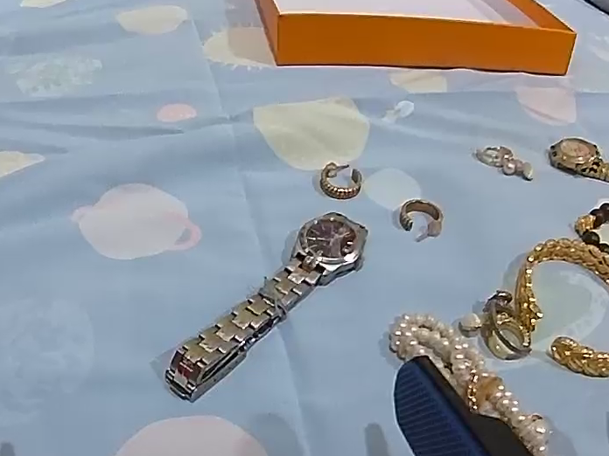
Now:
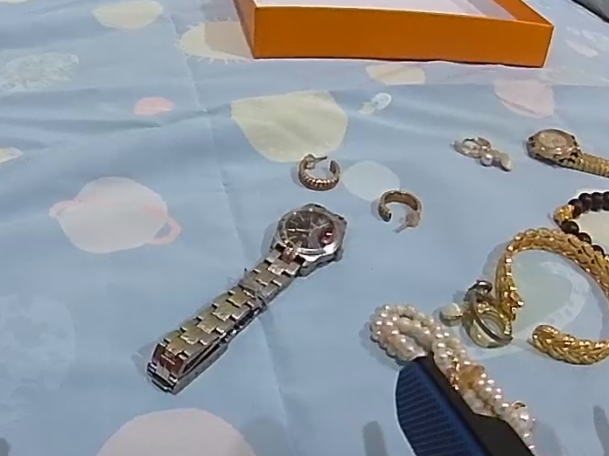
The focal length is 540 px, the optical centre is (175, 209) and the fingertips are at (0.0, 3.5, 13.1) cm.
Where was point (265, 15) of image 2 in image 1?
[288, 21]
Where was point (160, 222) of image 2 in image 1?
[181, 228]
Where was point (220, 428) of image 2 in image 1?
[234, 434]
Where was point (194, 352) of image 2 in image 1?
[213, 360]
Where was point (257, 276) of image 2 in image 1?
[277, 285]
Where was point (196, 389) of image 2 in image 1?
[213, 396]
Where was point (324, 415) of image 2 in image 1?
[337, 423]
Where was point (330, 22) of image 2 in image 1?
[354, 29]
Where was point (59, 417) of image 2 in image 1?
[73, 420]
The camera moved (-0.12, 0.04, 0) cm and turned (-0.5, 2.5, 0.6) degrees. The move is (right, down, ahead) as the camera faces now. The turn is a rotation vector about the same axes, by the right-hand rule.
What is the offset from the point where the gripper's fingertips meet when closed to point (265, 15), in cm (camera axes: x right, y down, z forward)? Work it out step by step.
Same point in image 1: (288, 21)
Lens distortion: too large to triangulate
Depth ≈ 28.4 cm
Right of the camera ≈ 5.0 cm
Down from the camera ≈ -10.8 cm
Offset = (right, down, depth) − fingertips = (5.0, -10.8, 28.4) − (0.0, 3.5, 13.1) = (5.0, -14.3, 15.3) cm
Would closing now pinch that exact spot? no
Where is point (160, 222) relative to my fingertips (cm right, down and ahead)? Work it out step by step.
Same point in image 1: (181, 228)
Lens distortion: small
Corrected for the turn = (181, 228) rotated by (0.5, -2.5, -0.6) degrees = (158, 223)
Shift in x = 158 − 160 = -2 px, too small to triangulate
Depth ≈ 20.5 cm
Right of the camera = (x − centre x) × depth / focal length = (160 − 175) × 20.5 / 540 = -0.6 cm
Down from the camera = (y − centre y) × depth / focal length = (222 − 209) × 20.5 / 540 = 0.5 cm
Offset = (right, down, depth) − fingertips = (-0.6, 0.5, 20.5) − (0.0, 3.5, 13.1) = (-0.6, -3.0, 7.4) cm
Would closing now pinch that exact spot? no
